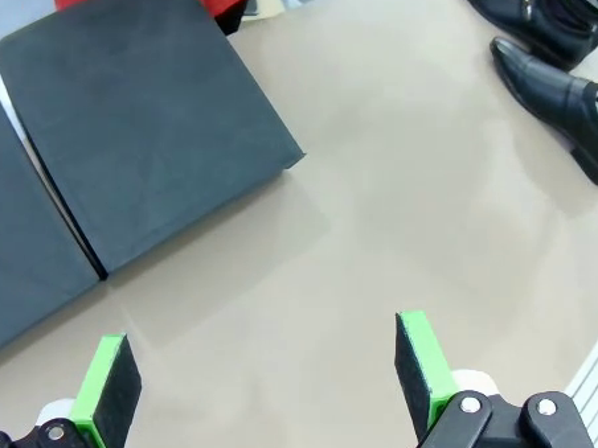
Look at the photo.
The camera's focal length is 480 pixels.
Taking depth into account, the point at (245, 221) and the point at (535, 149) are 16 in apart.
The estimated depth of the point at (535, 149) from the camera is 24 in.
In this image, the depth of the point at (261, 262) is roughly 18 in.
The point at (228, 257) has a depth from the camera of 18 in.
The point at (525, 173) and the point at (140, 106) differ in depth, and the closer of them is the point at (140, 106).
